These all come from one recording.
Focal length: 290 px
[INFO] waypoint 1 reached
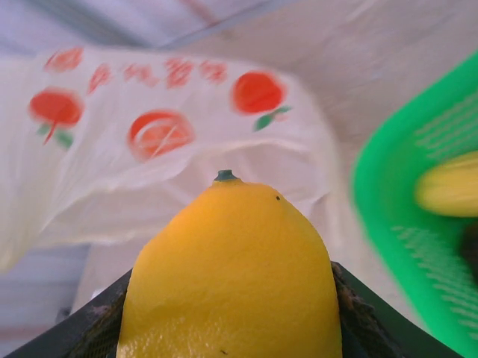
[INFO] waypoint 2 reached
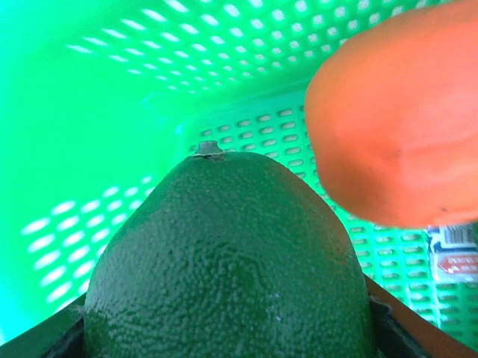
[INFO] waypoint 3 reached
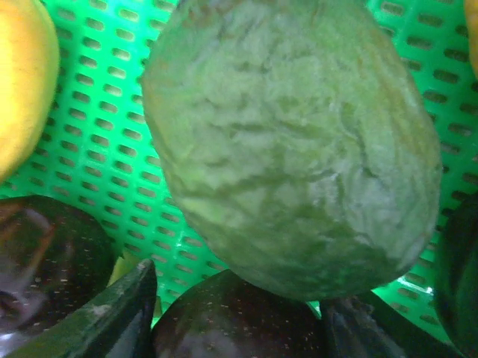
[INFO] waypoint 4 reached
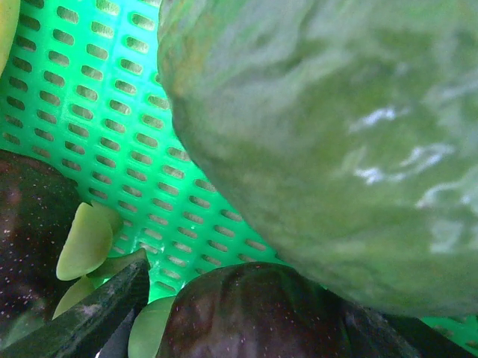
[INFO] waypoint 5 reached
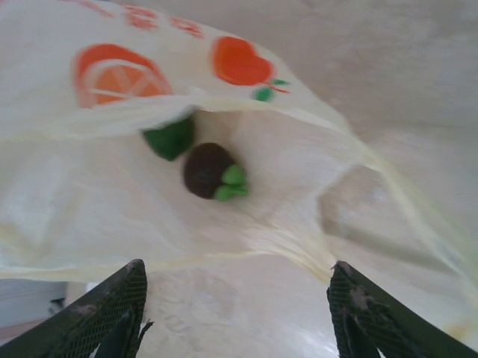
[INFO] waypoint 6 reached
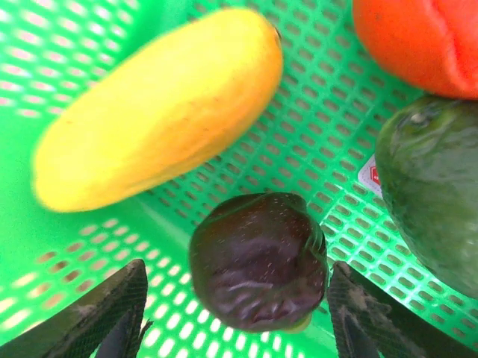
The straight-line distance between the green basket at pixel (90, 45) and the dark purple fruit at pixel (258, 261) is 12 cm.
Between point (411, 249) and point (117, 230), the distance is 14 cm.
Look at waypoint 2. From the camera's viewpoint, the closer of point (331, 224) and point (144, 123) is point (331, 224).
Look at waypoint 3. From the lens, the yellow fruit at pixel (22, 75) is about 10 cm away.
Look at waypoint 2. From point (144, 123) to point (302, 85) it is 8 cm.
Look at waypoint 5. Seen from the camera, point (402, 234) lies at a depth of 22 cm.
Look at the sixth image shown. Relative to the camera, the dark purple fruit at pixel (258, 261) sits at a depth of 10 cm.
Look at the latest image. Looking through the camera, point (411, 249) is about 11 cm away.
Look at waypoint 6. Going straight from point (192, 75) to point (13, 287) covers 11 cm.
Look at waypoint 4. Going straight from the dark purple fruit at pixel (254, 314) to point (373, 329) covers 3 cm.
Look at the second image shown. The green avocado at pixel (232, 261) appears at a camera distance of 6 cm.
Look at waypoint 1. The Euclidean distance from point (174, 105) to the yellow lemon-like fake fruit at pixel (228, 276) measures 24 cm.
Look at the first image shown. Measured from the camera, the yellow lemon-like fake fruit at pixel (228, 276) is 7 cm away.
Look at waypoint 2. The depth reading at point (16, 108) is 9 cm.
